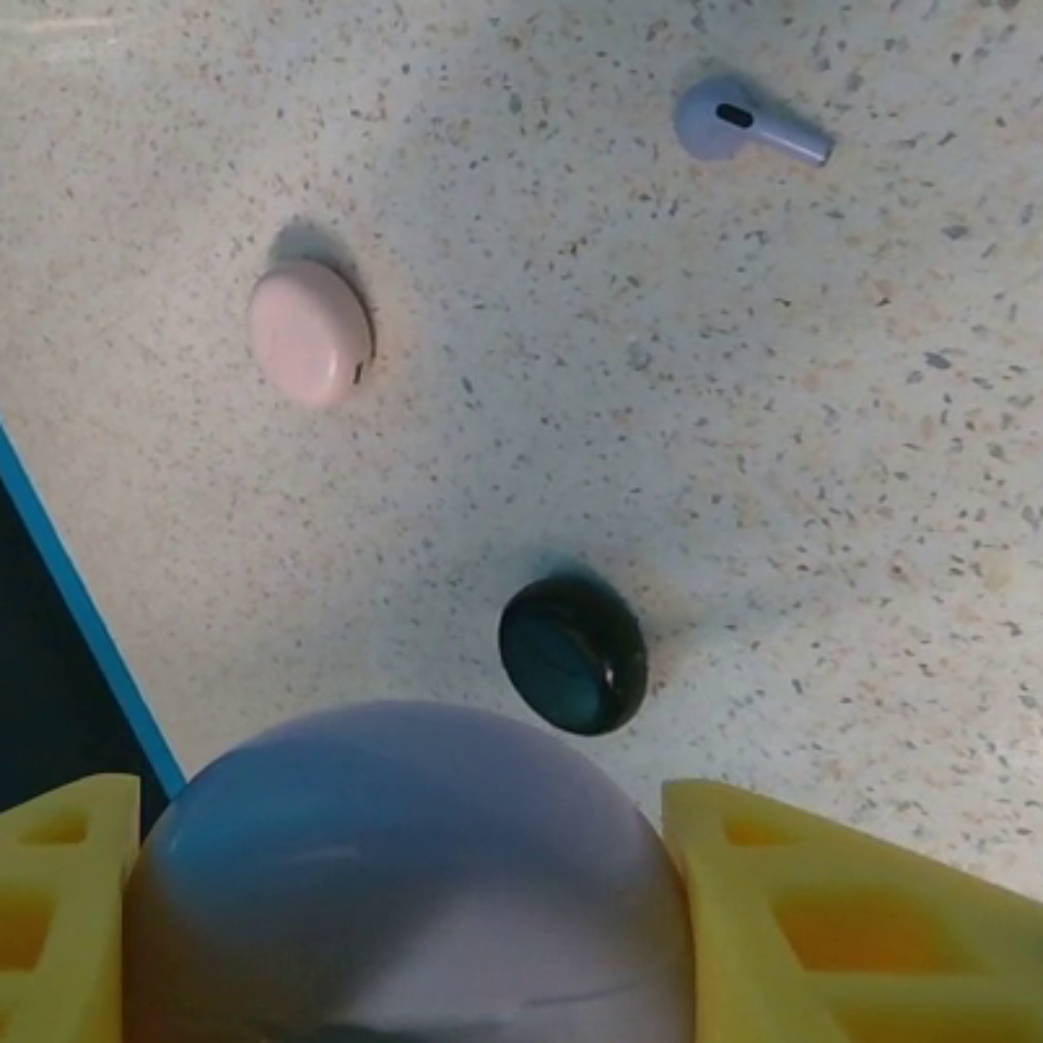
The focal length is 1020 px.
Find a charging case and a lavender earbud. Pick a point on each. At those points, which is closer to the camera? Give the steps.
Charging case: pixel (411, 880), depth ≈ 7.1 cm
Lavender earbud: pixel (751, 120), depth ≈ 20.4 cm
Compare the depths: 7.1 < 20.4
Answer: charging case
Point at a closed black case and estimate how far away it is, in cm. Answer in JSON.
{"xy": [572, 655], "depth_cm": 29.3}
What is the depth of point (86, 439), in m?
0.54
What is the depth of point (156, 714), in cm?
62.0
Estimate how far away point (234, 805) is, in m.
0.08
